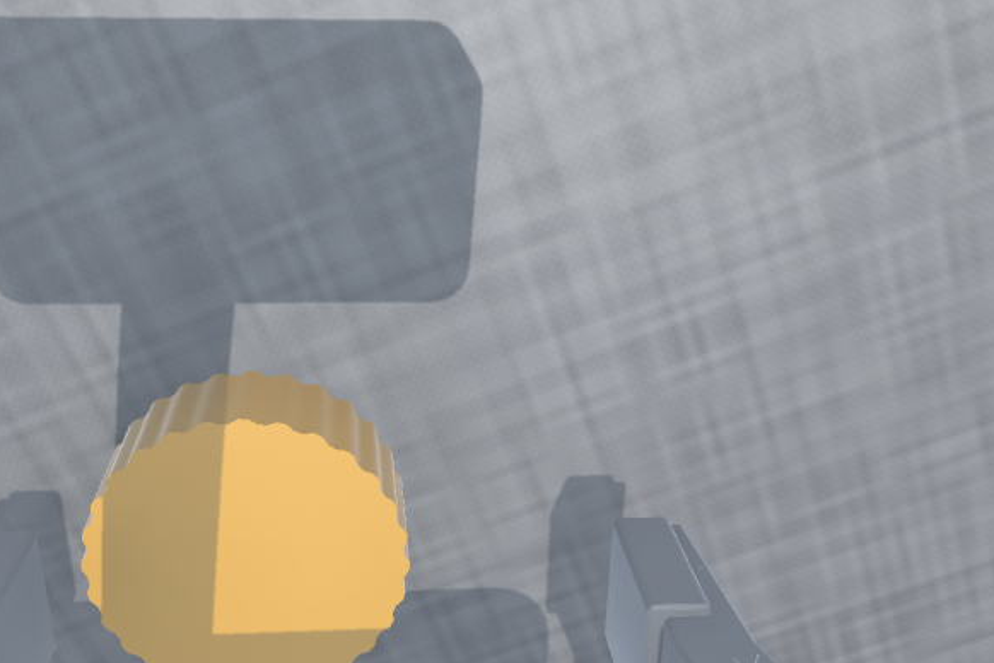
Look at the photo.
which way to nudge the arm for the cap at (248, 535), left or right Easy: left.
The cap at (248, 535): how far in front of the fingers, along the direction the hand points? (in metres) The cap at (248, 535) is 0.006 m ahead.
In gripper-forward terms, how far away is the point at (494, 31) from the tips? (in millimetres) I'd say 24 mm.
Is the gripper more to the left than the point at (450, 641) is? yes
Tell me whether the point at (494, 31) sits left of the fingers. no
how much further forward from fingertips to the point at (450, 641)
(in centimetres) 2.5 cm or so.
